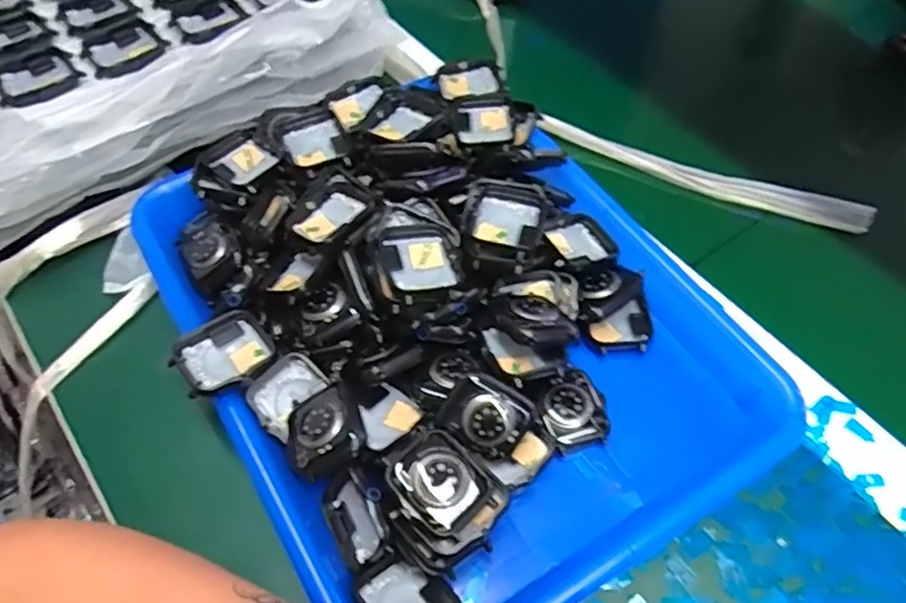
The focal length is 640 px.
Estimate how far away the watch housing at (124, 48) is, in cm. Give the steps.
Edge pixels: (89, 62), (158, 36)
Actual span ≈ 4.7 cm
Span in the image = sqrt((158 - 89)^2 + (62 - 36)^2) = 74 px
Distance from the camera = focal length * actual span / span in the image = 640 * 4.7 / 74 = 40.6 cm
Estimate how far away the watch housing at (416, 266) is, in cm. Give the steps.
Edge pixels: (371, 273), (464, 273)
Actual span ≈ 4.7 cm
Span in the image = 464 - 371 = 93 px
Distance from the camera = focal length * actual span / span in the image = 640 * 4.7 / 93 = 32.3 cm
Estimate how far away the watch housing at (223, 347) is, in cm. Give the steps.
Edge pixels: (182, 376), (264, 329)
Actual span ≈ 4.7 cm
Span in the image = sqrt((264 - 182)^2 + (376 - 329)^2) = 95 px
Distance from the camera = focal length * actual span / span in the image = 640 * 4.7 / 95 = 31.7 cm
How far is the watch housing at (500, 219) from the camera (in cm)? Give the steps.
Edge pixels: (462, 215), (547, 214)
Actual span ≈ 4.6 cm
Span in the image = sqrt((547 - 462)^2 + (215 - 214)^2) = 85 px
Distance from the camera = focal length * actual span / span in the image = 640 * 4.6 / 85 = 34.6 cm
